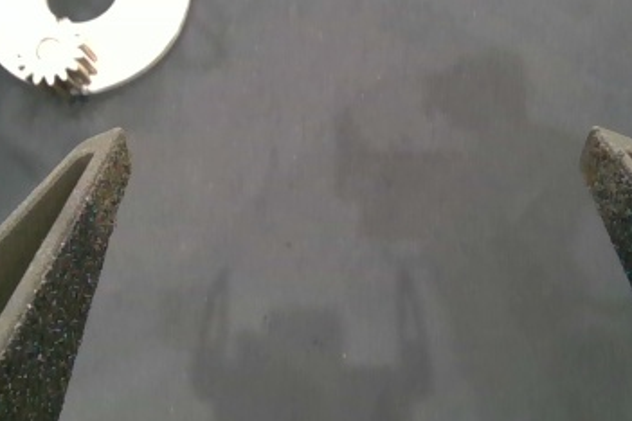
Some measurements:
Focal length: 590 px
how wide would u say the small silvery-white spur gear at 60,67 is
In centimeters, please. 4.0 cm
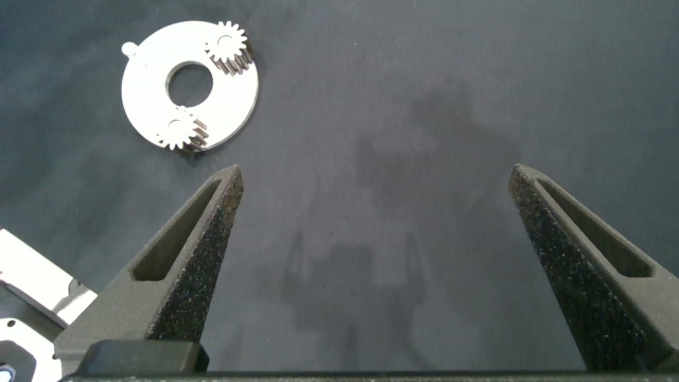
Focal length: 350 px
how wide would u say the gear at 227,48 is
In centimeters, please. 4.0 cm
